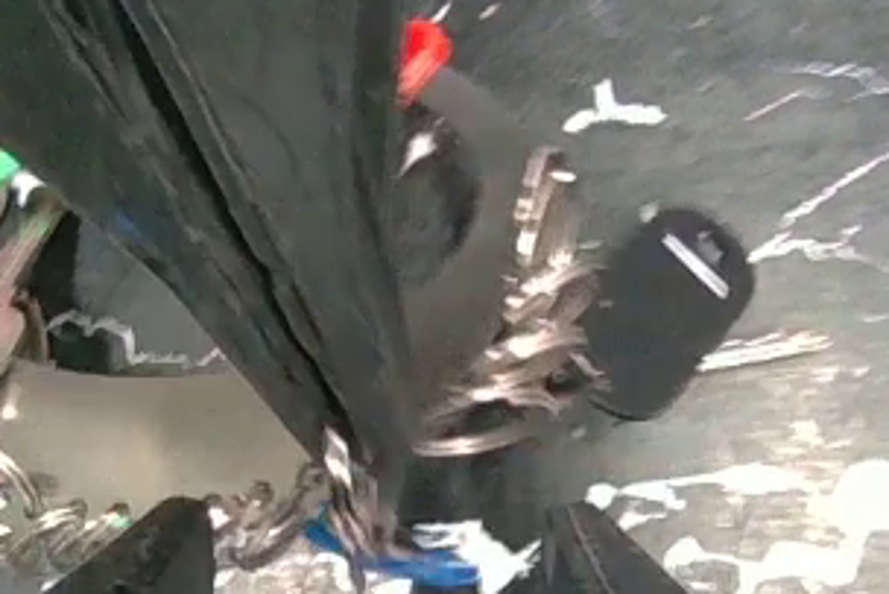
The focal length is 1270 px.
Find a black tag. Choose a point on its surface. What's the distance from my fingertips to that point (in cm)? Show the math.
Where the fingertips would meet: pixel (370, 526), depth: about 14.9 cm
Black tag: pixel (665, 317), depth: about 21.9 cm
Ahead = object depth - fingertip depth = 21.9 - 14.9 = 7.0 cm
Right of the fingertips: about 4.7 cm
Down from the fingertips: about -2.8 cm
Total distance = sqrt(ahead^2 + right^2 + down^2) = sqrt(7.0^2 + 4.7^2 + (-2.8)^2) = 8.9 cm
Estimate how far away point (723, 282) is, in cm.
21.9
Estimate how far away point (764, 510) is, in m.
0.215
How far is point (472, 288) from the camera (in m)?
0.174
